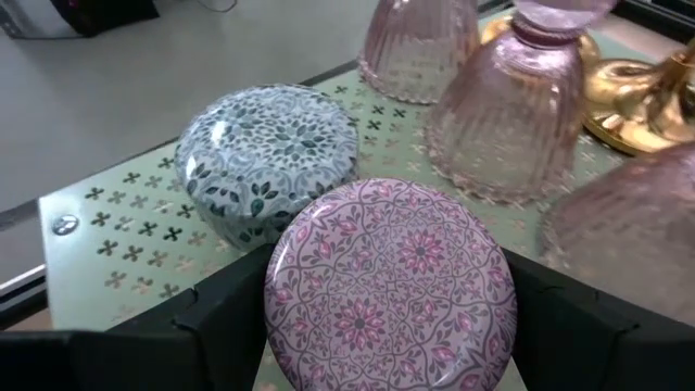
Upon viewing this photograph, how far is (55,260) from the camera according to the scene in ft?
0.468

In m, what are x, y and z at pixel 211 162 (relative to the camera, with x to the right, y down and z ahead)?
(-0.042, -0.011, 0.106)

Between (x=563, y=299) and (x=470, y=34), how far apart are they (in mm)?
147

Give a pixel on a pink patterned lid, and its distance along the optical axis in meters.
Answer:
(392, 284), 0.083 meters

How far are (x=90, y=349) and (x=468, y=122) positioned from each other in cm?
14.5

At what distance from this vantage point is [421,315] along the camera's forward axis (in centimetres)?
8.0

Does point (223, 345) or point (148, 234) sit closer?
point (223, 345)

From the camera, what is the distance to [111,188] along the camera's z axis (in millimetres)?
163

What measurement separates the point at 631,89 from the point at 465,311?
16.2 cm

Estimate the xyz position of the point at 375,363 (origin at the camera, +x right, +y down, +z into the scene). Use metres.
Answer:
(0.006, 0.036, 0.077)

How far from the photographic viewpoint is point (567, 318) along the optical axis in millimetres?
70

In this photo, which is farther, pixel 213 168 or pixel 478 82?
pixel 478 82

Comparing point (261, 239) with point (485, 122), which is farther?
point (485, 122)

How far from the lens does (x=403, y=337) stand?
7.9 centimetres

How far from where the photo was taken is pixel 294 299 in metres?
0.081

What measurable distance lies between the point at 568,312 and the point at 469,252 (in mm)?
23

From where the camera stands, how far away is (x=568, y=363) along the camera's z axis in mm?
70

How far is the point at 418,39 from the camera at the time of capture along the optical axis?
173 mm
